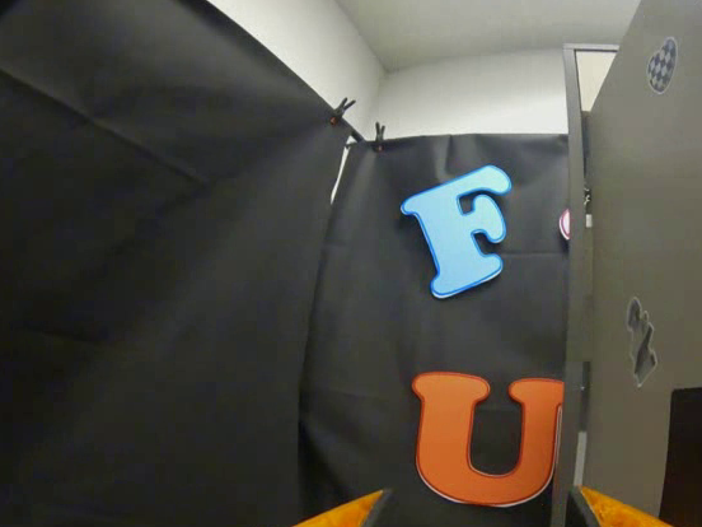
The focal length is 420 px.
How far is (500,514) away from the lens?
561mm

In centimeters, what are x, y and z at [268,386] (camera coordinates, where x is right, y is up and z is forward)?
(-15.3, -22.8, 67.0)

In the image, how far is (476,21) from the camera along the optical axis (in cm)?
140.7

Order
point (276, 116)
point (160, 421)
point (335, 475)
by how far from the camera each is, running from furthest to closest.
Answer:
point (276, 116) → point (335, 475) → point (160, 421)

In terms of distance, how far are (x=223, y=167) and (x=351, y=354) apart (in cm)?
45.0

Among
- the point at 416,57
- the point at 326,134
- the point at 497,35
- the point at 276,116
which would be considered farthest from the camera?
the point at 416,57

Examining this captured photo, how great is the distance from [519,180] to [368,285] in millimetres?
438

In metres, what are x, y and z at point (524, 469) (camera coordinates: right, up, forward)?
(0.284, -0.416, 0.586)

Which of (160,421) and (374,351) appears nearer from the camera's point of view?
(160,421)

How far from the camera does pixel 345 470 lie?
25.99 inches

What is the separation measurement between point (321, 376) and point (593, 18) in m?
1.761

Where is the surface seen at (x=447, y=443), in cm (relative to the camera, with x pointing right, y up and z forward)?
(15.7, -37.0, 65.7)

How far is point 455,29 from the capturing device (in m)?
1.482

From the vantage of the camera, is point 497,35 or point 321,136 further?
point 497,35

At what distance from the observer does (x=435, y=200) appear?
89.7 centimetres

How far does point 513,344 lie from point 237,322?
0.504m

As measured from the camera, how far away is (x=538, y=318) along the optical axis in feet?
2.332

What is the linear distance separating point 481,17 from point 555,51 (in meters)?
0.372

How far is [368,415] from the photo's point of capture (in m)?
0.696

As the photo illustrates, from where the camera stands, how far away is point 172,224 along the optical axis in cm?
58.5

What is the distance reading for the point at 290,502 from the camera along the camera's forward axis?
62.3 centimetres

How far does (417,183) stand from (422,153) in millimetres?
103

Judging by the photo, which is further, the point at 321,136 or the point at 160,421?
the point at 321,136
